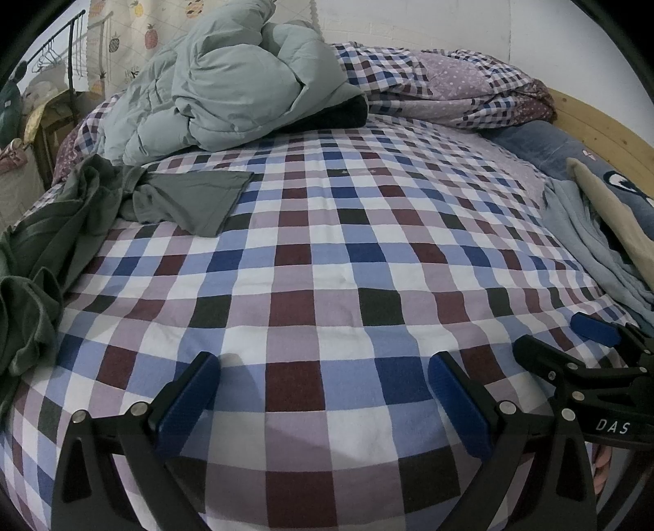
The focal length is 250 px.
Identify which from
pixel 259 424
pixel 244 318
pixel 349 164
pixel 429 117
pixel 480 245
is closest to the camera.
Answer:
pixel 259 424

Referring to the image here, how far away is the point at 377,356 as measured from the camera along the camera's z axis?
0.105 m

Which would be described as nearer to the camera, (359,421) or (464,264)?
(359,421)

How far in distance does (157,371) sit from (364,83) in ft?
2.333

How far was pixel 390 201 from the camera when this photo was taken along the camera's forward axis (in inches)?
8.82

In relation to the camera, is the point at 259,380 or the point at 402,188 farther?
the point at 402,188

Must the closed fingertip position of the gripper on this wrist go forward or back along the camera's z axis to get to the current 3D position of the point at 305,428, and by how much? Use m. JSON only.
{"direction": "back", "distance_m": 0.049}

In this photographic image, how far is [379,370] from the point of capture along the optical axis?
9.9 centimetres

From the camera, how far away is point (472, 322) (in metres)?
0.128

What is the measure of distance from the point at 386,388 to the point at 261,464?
0.187 feet

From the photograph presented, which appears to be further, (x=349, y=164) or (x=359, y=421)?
(x=349, y=164)

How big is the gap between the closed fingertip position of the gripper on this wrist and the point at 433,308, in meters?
0.068

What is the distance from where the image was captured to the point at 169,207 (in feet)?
0.717

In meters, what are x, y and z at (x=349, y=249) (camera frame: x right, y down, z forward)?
(0.019, -0.023, 0.171)

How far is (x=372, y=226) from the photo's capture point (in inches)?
7.60

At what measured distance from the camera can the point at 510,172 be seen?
366 millimetres

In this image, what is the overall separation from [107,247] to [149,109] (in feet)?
1.249

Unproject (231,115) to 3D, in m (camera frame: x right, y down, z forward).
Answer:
(-0.127, -0.237, 0.281)

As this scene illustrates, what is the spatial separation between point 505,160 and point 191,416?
723mm

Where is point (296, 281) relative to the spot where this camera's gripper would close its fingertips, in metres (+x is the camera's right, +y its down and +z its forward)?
(-0.015, -0.036, 0.018)

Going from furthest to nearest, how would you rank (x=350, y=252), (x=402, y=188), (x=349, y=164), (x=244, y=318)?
1. (x=349, y=164)
2. (x=402, y=188)
3. (x=350, y=252)
4. (x=244, y=318)

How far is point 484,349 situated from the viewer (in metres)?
0.110

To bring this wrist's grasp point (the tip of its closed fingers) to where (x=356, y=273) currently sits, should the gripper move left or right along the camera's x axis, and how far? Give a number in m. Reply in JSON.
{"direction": "right", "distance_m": 0.021}

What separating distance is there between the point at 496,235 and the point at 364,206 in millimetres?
144

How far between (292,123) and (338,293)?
1.214 feet

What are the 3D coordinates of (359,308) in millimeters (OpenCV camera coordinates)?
(20, 13, 131)

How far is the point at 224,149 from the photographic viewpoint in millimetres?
338
